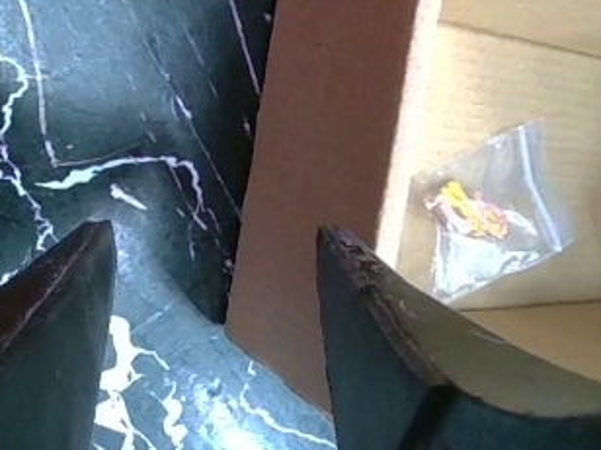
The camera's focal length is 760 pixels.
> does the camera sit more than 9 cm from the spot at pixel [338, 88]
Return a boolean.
true
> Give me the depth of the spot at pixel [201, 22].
approximately 17.0 cm
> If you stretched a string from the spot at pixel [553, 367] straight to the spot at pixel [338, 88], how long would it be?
approximately 8.3 cm
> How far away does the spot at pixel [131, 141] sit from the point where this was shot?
approximately 16.8 cm
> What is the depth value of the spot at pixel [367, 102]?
approximately 14.7 cm
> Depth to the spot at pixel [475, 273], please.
approximately 23.0 cm
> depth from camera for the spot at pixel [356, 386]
approximately 11.2 cm
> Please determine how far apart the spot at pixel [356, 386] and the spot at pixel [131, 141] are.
approximately 8.3 cm
